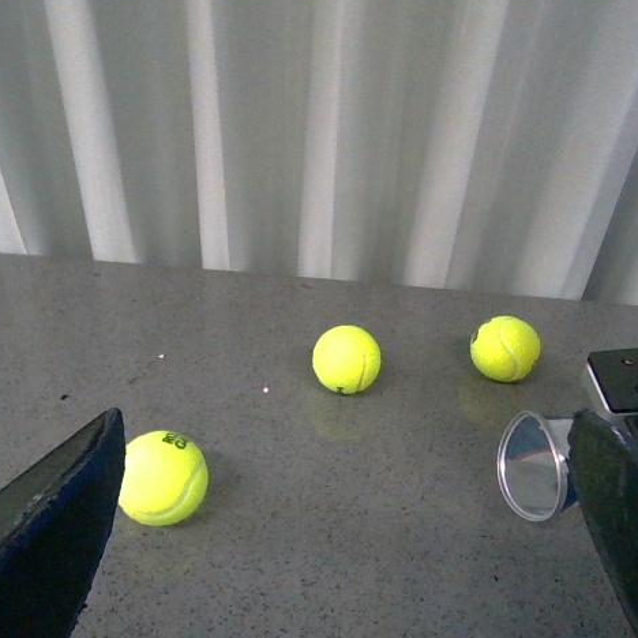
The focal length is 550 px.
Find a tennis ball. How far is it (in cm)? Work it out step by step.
Position in the image: (164, 484)
Opposite edges: (158, 525), (172, 432)
Apparent size = √((172 − 158)² + (525 − 432)²) = 94 px
Physical size ≈ 6.5 cm
Depth = focal length × physical size ÷ apparent size = 550 × 6.5 ÷ 94 = 38.0 cm
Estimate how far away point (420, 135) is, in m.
0.661
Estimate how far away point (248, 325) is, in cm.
64.8
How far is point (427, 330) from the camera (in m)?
0.658
